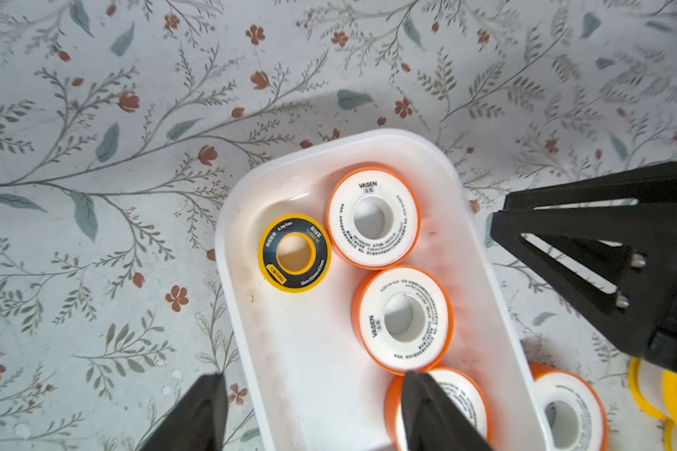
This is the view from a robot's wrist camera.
Question: Which direction in the image should the floral cloth at (98, 57) move to be in line with the gripper? Select right or left.
A) right
B) left
Answer: A

Question: Which direction, right or left, would a robot push the floral cloth at (98, 57) to get it to the black-faced yellow roll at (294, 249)?
A) left
B) right
Answer: B

Question: Keeping the floral cloth at (98, 57) where it is, which way must the white storage box at (317, 384) be moved to reach it, right or left?
A) left
B) right
Answer: A

